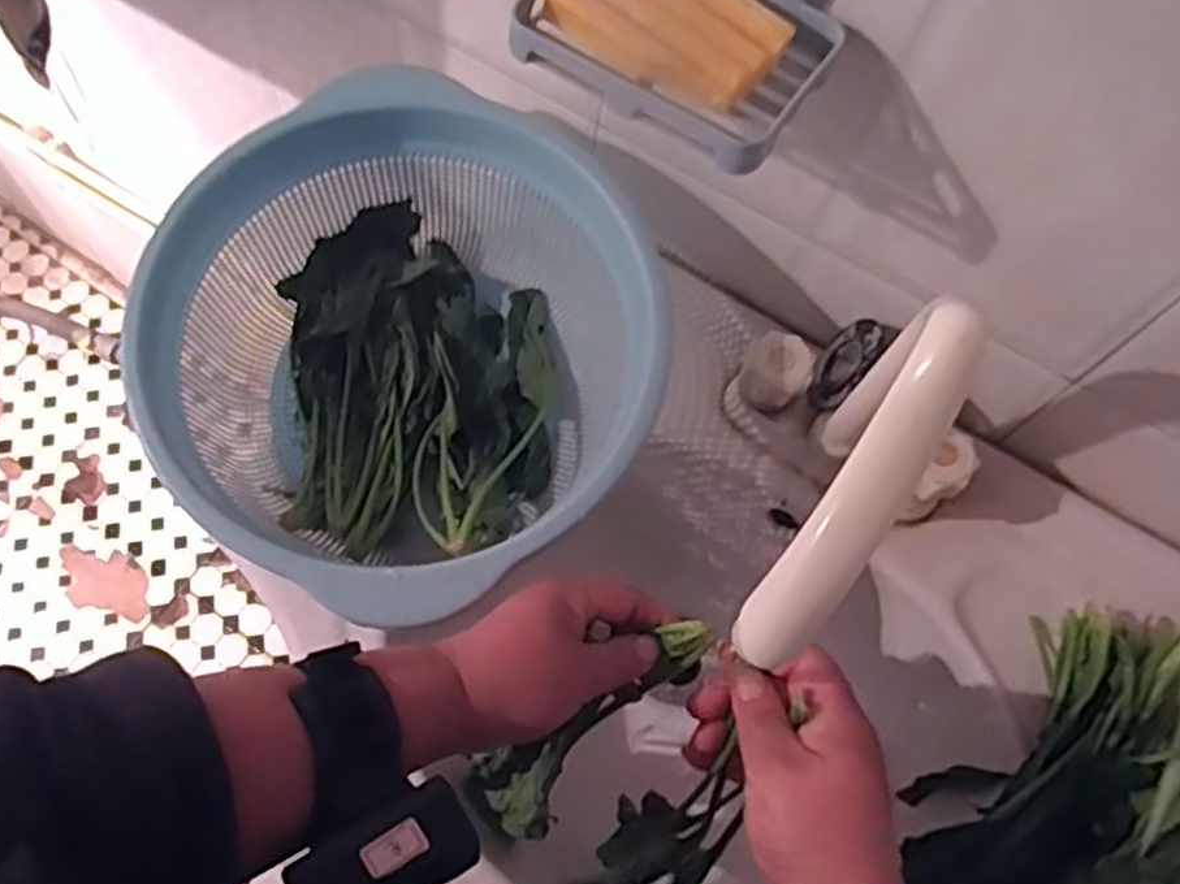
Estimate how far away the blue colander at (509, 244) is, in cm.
51.8
